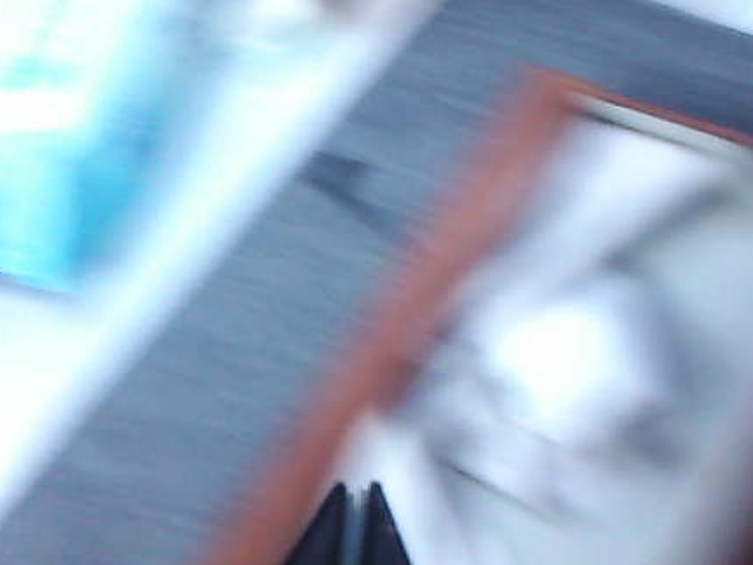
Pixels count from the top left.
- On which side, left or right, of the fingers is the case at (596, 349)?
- right
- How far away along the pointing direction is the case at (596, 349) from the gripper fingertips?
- 60 millimetres
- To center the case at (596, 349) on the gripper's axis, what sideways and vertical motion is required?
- right 42 millimetres, down 31 millimetres
